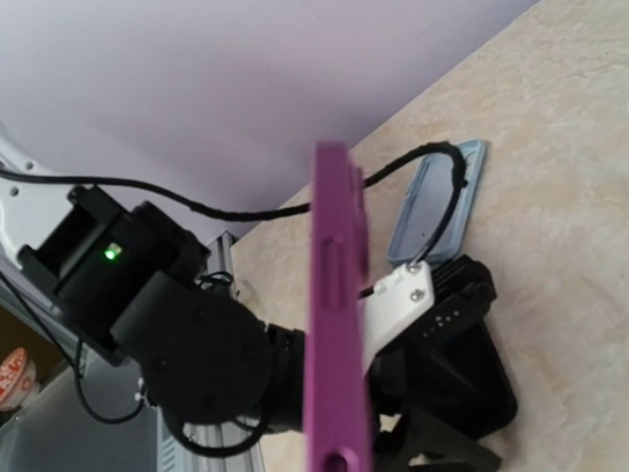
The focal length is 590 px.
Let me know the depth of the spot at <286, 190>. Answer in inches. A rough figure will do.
33 inches
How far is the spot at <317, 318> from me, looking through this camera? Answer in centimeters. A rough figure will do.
8 centimeters
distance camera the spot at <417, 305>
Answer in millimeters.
283 millimeters
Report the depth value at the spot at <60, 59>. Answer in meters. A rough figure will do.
0.68 meters
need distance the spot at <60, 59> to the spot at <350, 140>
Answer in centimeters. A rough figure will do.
40 centimeters
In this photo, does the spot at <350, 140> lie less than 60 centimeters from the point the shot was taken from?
no
